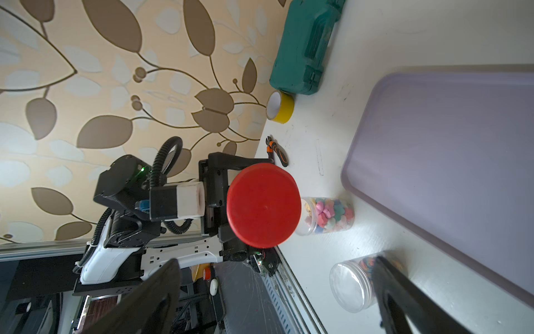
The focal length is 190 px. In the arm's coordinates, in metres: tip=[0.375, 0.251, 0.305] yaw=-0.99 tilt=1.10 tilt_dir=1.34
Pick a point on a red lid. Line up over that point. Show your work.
Red lid: pixel (264, 197)
Going straight down, the gripper lands at: (442, 234)
Error right in the image ≈ -0.046 m
Error up in the image ≈ 0.037 m
Image right, in the arm's axes = (cos(yaw), sin(yaw)) = (cos(-0.99), sin(-0.99)) = (0.549, -0.836)
Image up, in the arm's axes = (-sin(yaw), cos(yaw)) = (0.836, 0.549)
Move = error right * image right + error up * image up = -0.046 * (0.549, -0.836) + 0.037 * (0.836, 0.549) = (0.006, 0.059) m
New position = tip + move = (0.375, 0.251) + (0.006, 0.059) = (0.381, 0.310) m
Length of the move = sqrt(0.006^2 + 0.059^2) = 0.059 m
Lined up to begin with (within 0.02 m)? 0.059 >= 0.02, so no
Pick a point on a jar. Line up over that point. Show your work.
Jar: pixel (327, 215)
Going straight down, the gripper lands at: (442, 234)
Error right in the image ≈ -0.138 m
Error up in the image ≈ 0.023 m
Image right, in the arm's axes = (cos(yaw), sin(yaw)) = (cos(-0.99), sin(-0.99)) = (0.549, -0.836)
Image up, in the arm's axes = (-sin(yaw), cos(yaw)) = (0.836, 0.549)
Move = error right * image right + error up * image up = -0.138 * (0.549, -0.836) + 0.023 * (0.836, 0.549) = (-0.057, 0.128) m
New position = tip + move = (0.375, 0.251) + (-0.057, 0.128) = (0.318, 0.379) m
Length of the move = sqrt((-0.057)^2 + 0.128^2) = 0.140 m
Lined up to begin with (within 0.02 m)? 0.140 >= 0.02, so no
